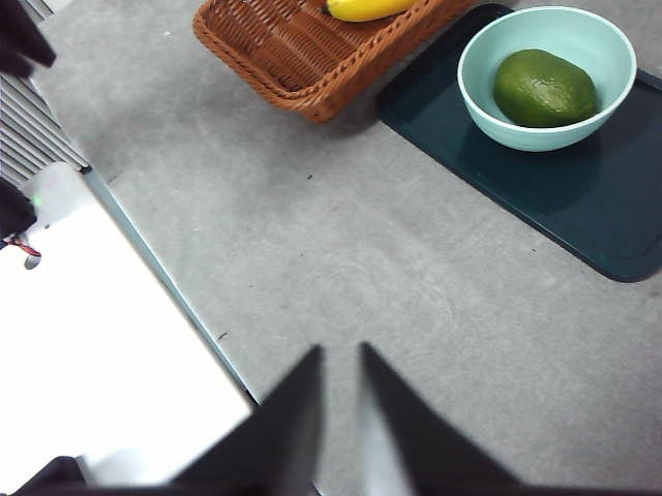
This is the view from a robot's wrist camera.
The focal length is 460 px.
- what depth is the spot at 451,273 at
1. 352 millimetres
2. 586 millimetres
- 1
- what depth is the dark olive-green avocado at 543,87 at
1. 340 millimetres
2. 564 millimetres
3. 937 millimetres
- 1
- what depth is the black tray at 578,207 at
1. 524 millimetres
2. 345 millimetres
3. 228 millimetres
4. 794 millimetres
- 2
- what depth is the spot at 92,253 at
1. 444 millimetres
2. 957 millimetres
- 1
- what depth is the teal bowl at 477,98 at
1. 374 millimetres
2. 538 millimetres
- 1
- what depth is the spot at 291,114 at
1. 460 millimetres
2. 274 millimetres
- 1
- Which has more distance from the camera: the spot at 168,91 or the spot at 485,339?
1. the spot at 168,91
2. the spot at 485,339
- 1
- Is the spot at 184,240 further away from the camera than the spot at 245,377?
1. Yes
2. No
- 1
